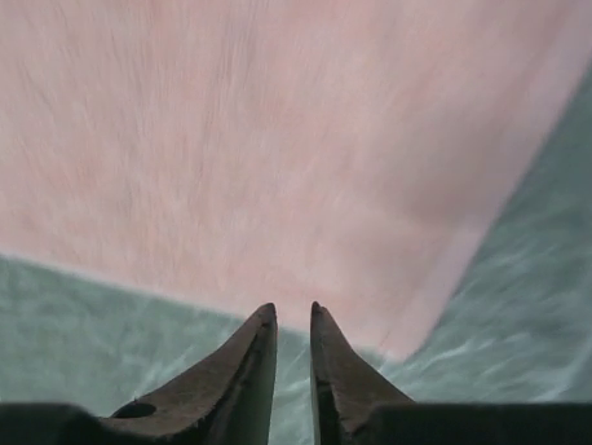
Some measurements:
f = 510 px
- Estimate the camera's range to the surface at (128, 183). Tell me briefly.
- The camera is 20 cm from the surface at (128, 183).
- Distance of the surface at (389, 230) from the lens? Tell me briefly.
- 20 cm from the camera.
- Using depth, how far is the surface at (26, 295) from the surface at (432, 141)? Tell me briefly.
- Just about 20 cm.
